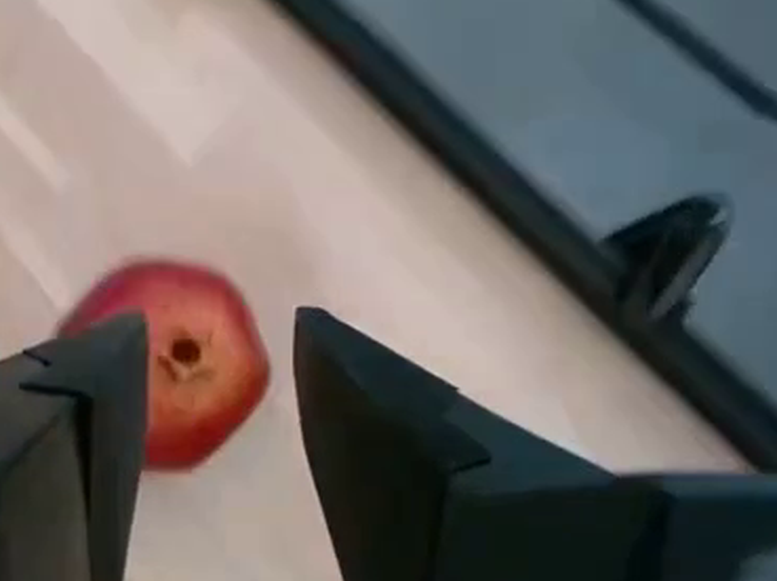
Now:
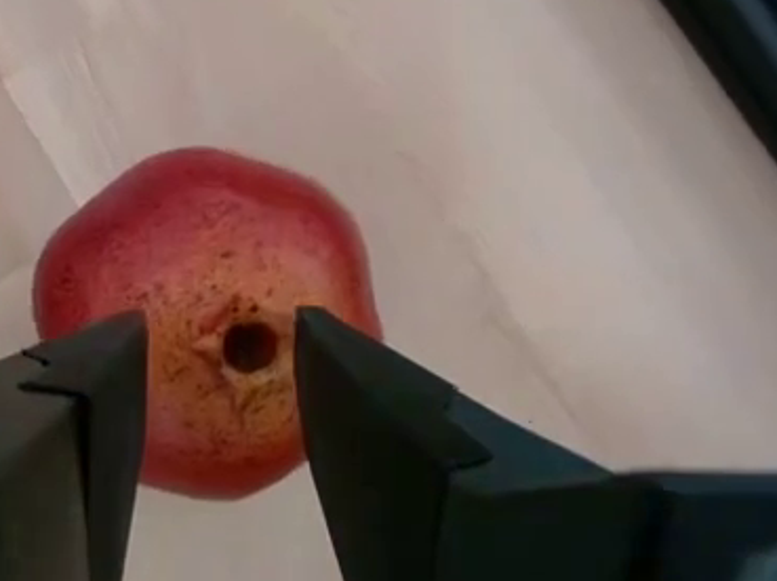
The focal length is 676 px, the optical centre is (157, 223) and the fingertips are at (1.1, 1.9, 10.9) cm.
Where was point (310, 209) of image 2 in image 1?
[215, 286]
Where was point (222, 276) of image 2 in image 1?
[165, 317]
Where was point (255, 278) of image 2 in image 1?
[185, 318]
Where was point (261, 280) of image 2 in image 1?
[190, 317]
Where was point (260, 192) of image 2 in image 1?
[182, 275]
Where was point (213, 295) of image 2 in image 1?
[162, 327]
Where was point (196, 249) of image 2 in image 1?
[152, 305]
